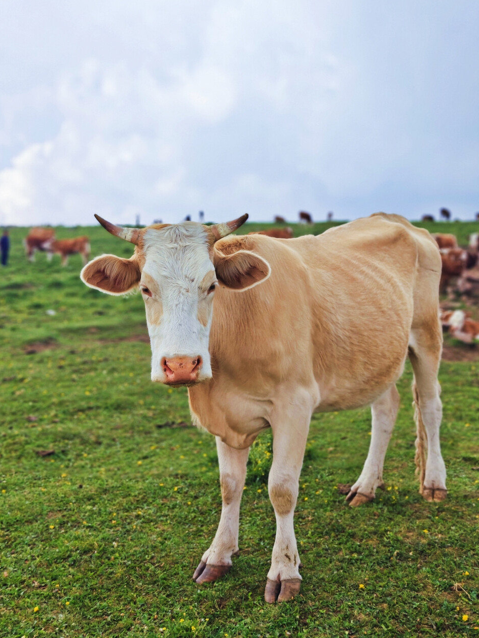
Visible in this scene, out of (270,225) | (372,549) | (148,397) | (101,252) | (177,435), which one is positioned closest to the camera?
(372,549)

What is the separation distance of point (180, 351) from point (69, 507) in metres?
3.40

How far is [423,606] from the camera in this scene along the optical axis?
421 centimetres

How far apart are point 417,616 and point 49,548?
10.7 ft

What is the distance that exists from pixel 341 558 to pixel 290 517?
0.80 m

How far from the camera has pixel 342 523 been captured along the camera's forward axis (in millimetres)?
5479

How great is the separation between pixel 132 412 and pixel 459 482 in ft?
17.3

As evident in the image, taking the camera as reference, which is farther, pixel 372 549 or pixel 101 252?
pixel 101 252

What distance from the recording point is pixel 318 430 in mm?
8356

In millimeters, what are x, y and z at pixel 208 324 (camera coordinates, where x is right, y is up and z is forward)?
(-213, -39, 3914)

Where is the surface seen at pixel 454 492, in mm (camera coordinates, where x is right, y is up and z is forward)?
(2297, -1847, 6049)

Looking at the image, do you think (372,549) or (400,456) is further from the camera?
(400,456)

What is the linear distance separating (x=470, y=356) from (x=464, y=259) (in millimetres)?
8822

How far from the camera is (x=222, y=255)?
418 centimetres

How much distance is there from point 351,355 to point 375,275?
98 cm

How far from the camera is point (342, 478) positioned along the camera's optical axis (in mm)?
6468

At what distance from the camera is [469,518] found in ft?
18.0

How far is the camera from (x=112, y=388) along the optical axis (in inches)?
417

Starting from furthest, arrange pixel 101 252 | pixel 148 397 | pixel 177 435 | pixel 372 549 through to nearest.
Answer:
pixel 101 252 > pixel 148 397 > pixel 177 435 > pixel 372 549

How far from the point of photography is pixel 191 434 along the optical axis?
27.9 feet

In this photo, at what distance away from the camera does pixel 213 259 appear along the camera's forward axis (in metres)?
4.03

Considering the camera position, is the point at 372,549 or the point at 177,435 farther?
the point at 177,435

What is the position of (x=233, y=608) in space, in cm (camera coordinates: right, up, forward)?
(-4, -220, 431)
